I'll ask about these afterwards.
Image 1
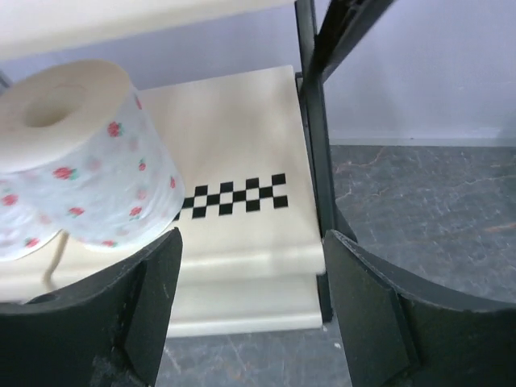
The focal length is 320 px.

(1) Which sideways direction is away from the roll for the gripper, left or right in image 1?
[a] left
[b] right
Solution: b
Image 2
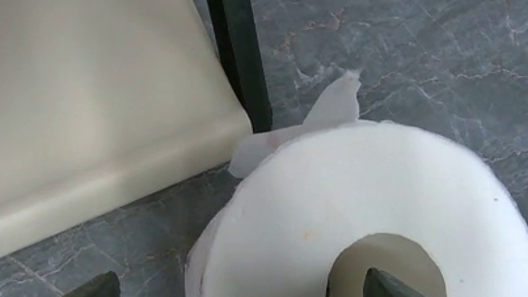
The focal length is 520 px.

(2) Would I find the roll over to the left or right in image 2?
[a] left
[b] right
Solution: b
